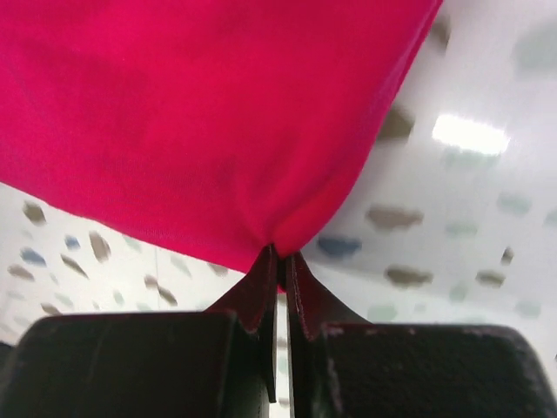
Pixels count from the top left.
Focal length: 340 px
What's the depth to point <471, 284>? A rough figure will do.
139 millimetres
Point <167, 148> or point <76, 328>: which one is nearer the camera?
Point <76, 328>
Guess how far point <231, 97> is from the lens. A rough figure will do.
114 millimetres
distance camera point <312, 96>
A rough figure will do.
108 millimetres
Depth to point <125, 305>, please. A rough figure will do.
213 millimetres
